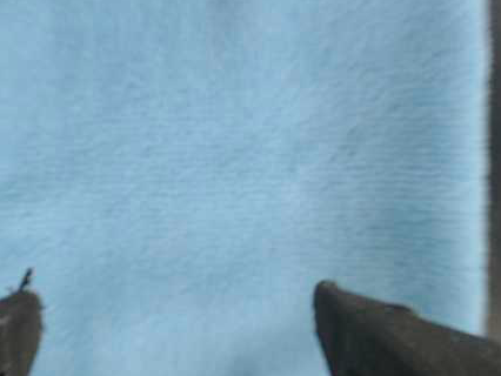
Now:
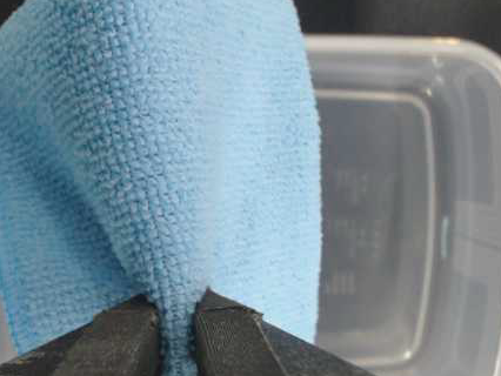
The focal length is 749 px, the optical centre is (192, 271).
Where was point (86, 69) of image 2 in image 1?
out of view
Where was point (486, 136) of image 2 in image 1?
out of view
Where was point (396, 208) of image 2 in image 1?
out of view
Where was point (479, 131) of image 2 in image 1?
out of view
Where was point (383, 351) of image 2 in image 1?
out of view
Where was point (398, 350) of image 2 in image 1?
out of view
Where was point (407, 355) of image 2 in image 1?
out of view
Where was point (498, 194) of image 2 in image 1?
out of view
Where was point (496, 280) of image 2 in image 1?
out of view
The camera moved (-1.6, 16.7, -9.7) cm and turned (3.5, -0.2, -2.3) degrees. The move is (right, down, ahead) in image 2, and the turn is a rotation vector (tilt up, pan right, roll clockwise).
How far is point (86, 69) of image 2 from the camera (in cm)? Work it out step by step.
Same point in image 1: out of view, so can't triangulate
Depth: about 15.3 cm
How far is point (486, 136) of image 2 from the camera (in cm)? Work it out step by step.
Same point in image 1: out of view, so can't triangulate
Depth: about 31.0 cm
